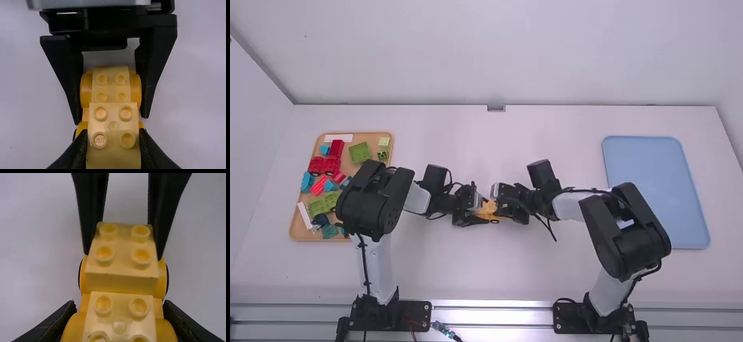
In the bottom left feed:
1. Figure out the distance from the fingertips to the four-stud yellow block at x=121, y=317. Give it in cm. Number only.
3.1
